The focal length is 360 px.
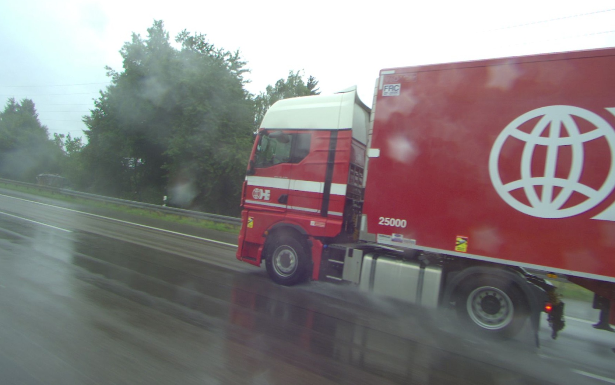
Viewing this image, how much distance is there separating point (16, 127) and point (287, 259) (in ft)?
192

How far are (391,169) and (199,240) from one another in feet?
27.2

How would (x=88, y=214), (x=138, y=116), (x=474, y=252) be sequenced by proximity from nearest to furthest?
(x=474, y=252) → (x=88, y=214) → (x=138, y=116)

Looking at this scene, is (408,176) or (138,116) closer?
(408,176)

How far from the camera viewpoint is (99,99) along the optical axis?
1118 inches

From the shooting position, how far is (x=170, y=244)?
419 inches

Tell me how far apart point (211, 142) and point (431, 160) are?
920 inches

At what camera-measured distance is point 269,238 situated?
280 inches

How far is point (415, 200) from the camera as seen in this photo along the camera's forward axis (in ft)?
19.4

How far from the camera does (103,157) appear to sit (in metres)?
38.7

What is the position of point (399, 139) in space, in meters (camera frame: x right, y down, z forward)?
(1.92, -1.05, 7.69)

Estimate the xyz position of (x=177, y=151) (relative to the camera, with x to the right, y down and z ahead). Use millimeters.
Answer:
(-9700, -2956, 27159)

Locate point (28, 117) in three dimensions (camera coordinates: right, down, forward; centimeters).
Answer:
(-4069, -1051, 5268)

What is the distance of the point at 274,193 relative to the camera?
7172 mm

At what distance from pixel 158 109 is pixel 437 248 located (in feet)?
97.5

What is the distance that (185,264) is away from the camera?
770cm

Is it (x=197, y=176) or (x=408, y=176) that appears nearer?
(x=408, y=176)

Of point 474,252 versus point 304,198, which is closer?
point 474,252

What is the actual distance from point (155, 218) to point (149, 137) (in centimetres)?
1268

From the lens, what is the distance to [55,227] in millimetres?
10922

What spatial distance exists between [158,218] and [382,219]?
1692 centimetres

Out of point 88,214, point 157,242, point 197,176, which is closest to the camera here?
point 157,242

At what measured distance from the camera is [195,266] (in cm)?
772
